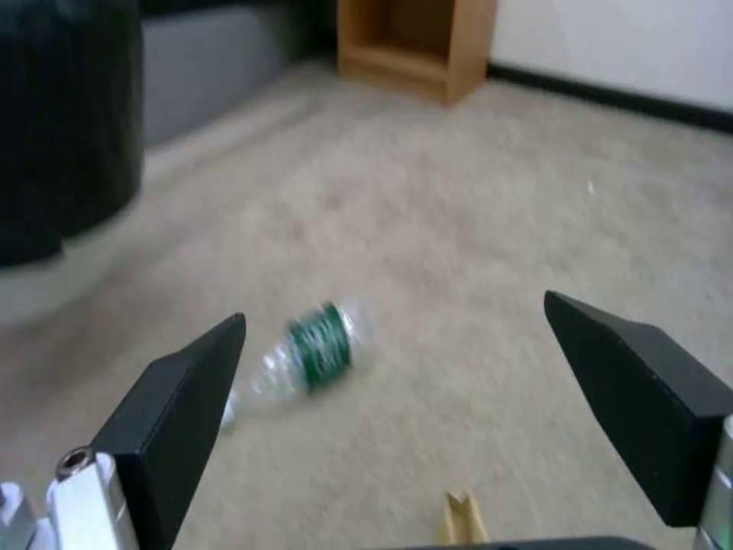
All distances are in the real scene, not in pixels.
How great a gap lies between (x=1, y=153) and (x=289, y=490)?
11.42 inches

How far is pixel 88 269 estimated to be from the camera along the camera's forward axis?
547 mm

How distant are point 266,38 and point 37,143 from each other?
94.2 cm

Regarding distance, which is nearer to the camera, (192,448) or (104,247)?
(192,448)

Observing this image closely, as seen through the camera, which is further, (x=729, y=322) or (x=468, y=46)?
(x=468, y=46)

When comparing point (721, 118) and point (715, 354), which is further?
point (721, 118)

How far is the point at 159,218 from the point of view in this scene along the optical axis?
644 millimetres

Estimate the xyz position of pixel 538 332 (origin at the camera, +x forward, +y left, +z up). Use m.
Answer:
(0.492, -0.227, -0.060)

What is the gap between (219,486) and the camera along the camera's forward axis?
0.344m

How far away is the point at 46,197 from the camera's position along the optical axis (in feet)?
0.914

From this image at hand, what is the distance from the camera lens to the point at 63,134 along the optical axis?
10.68 inches

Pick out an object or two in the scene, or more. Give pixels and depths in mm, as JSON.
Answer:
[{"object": "bottle", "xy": [314, 356], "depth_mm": 388}]

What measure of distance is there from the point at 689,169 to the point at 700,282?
1.332 ft

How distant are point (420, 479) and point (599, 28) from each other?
1.167m

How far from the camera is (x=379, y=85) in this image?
3.908 feet

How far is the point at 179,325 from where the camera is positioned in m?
0.479

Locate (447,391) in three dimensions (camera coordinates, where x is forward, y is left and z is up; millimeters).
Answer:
(424, -92, -101)

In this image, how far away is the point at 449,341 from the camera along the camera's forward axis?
476 millimetres
